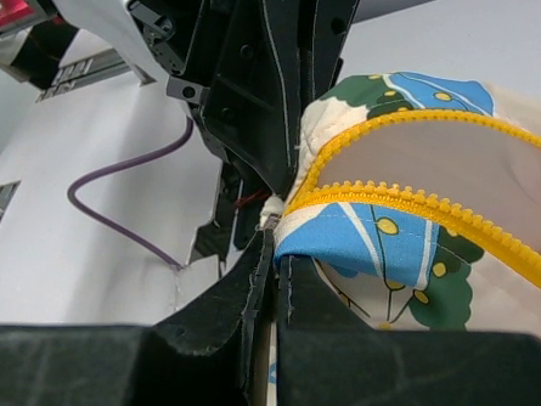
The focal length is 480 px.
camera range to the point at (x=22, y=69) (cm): 149.5
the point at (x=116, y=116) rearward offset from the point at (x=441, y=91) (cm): 60.6
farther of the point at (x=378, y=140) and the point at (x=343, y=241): point at (x=378, y=140)
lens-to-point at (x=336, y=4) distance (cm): 19.9
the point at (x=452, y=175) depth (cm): 15.6
